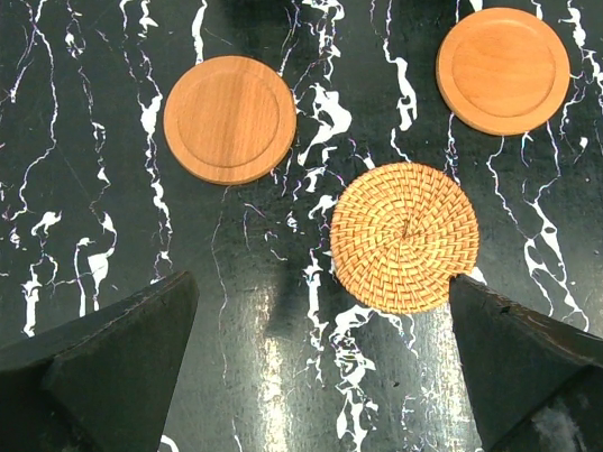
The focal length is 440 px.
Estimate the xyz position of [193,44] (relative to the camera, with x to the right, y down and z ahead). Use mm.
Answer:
(-76, -129, 315)

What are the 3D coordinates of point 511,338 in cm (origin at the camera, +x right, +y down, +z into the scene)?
(4.7, 2.5, 9.6)

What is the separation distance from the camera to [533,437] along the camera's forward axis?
0.085m

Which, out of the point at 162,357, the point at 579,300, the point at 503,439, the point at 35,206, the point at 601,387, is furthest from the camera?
the point at 35,206

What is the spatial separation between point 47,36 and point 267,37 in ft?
0.523

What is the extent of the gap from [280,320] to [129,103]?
18.4 centimetres

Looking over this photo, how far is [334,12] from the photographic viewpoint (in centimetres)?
31.0

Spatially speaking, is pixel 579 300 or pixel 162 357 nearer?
pixel 162 357

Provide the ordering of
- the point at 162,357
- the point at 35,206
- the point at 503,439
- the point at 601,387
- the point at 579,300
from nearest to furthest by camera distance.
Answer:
the point at 601,387
the point at 503,439
the point at 162,357
the point at 579,300
the point at 35,206

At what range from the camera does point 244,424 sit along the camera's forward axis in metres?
0.283

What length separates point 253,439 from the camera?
281 millimetres

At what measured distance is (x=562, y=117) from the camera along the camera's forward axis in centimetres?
29.0

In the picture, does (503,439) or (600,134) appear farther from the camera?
(600,134)

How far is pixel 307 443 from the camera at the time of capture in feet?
0.914

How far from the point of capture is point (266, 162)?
11.58 inches

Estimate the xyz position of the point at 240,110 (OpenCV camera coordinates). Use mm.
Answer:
(-41, -78, 299)

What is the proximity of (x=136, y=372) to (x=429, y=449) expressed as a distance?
231mm

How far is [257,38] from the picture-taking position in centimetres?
31.2

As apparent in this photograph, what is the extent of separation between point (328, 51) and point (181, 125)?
114 mm

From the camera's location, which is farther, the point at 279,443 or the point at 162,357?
the point at 279,443

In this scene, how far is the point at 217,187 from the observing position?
30.1 centimetres

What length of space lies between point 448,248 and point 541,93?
0.124 metres

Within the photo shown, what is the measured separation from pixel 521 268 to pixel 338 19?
0.213 meters
